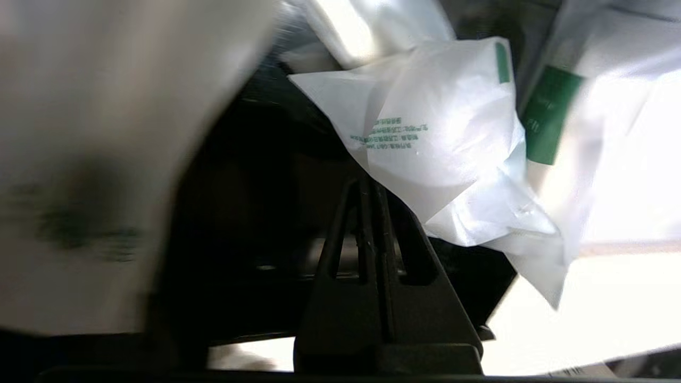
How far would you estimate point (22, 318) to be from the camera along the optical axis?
120 millimetres

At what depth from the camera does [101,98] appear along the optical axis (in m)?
0.10

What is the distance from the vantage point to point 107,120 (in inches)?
4.27

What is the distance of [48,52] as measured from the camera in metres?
0.10

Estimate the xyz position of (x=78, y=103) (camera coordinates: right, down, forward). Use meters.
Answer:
(-0.079, -0.028, 0.104)

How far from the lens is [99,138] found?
11.0cm

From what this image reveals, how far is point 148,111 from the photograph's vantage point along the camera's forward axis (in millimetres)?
111

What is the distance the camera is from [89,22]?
0.309 ft

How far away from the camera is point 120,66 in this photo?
10.2 centimetres

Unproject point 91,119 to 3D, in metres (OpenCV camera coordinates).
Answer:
(-0.077, -0.024, 0.107)

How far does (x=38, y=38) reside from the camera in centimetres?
9.3

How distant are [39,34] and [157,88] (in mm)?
30

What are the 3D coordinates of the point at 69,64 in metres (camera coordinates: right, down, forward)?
(-0.077, -0.038, 0.098)
